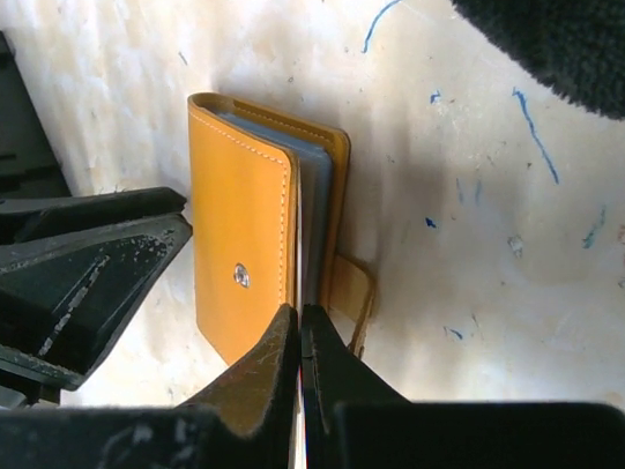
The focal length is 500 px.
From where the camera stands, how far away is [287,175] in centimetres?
14.4

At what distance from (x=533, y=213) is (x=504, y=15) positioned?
6.7 centimetres

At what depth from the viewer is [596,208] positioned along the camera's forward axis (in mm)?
113

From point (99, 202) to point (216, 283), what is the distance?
0.07 meters

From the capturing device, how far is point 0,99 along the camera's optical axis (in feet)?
1.14

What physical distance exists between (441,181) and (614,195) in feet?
0.14

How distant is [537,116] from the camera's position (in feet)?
0.39

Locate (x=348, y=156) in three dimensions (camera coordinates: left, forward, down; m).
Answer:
(-0.012, 0.162, -0.025)

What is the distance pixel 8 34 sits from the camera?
14.11 inches

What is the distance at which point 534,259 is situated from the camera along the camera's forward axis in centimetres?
12.6

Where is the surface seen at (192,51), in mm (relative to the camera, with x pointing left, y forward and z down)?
(50, 208, -76)

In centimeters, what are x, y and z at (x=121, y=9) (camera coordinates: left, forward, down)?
(9.1, 23.9, -10.7)

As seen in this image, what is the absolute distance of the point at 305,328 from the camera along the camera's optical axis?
0.396 ft

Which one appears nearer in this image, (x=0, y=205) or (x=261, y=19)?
(x=261, y=19)

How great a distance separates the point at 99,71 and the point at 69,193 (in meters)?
0.11

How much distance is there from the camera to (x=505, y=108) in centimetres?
12.2

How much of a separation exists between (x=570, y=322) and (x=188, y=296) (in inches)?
7.60

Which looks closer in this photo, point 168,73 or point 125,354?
point 168,73

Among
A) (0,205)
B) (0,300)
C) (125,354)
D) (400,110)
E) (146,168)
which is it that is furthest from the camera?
(125,354)

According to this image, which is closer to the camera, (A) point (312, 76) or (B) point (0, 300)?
(A) point (312, 76)

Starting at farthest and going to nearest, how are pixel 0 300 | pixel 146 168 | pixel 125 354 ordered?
pixel 125 354, pixel 146 168, pixel 0 300

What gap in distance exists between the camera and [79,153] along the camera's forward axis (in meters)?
0.32

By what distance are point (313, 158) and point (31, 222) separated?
0.13 m
